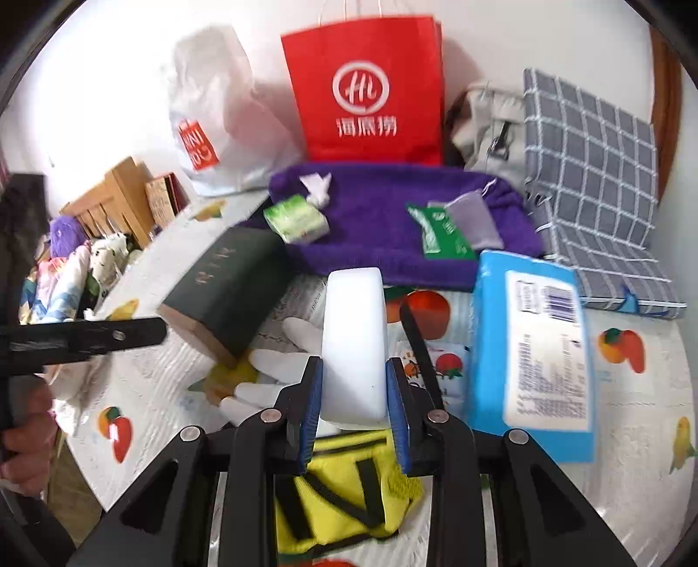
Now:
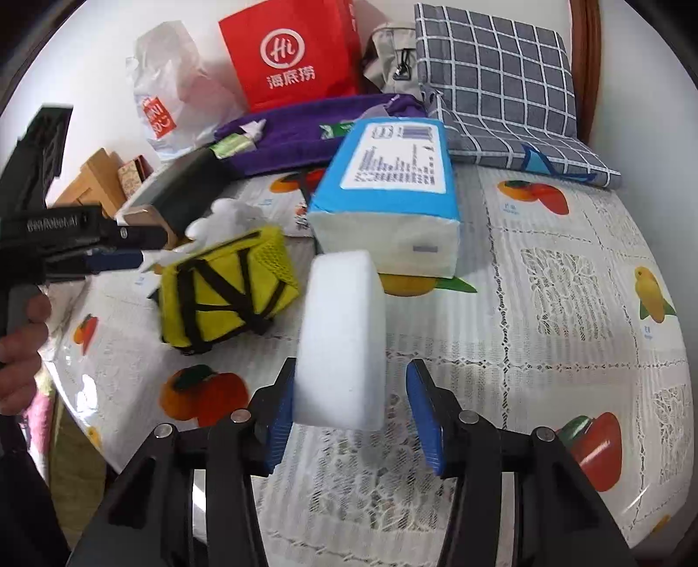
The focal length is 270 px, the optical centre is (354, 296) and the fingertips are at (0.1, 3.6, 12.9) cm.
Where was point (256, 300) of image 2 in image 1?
[388, 520]
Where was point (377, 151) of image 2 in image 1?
[532, 349]
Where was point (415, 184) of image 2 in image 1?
[569, 418]
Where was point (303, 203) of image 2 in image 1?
[411, 355]
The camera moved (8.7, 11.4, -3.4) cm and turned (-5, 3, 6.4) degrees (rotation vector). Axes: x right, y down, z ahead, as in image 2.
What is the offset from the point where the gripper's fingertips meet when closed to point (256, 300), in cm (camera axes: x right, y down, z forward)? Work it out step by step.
In image 1: (388, 520)
Lens distortion: too large to triangulate
Depth ≈ 16.2 cm
Right of the camera ≈ -6.2 cm
Down from the camera ≈ 0.2 cm
From the fingertips = (right, down, depth) − fingertips = (-6.2, 0.2, 16.2) − (0.1, 3.6, 12.9) = (-6.3, -3.4, 3.3) cm
Between the fingers? no
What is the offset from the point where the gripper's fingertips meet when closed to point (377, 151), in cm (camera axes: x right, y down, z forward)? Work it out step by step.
In image 1: (532, 349)
Lens distortion: too large to triangulate
Depth ≈ 17.8 cm
Right of the camera ≈ 1.7 cm
Down from the camera ≈ -10.7 cm
From the fingertips = (right, down, depth) − fingertips = (1.7, -10.7, 17.8) − (0.1, 3.6, 12.9) = (1.6, -14.3, 4.9) cm
Between the fingers? no
